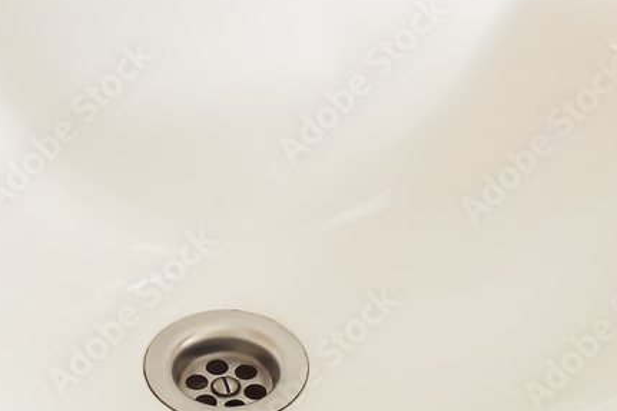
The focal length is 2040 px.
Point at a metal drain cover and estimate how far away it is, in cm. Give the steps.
Pixel: (226, 367)
Edge pixels: (142, 365), (309, 368)
Apparent size = √((309 - 142)² + (368 - 365)²) = 167 px
Actual size ≈ 7.2 cm
Depth = focal length · actual size / apparent size = 2040 · 7.2 / 167 = 88.0 cm
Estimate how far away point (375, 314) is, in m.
0.886
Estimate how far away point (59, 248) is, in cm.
90.6
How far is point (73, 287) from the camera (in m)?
0.895
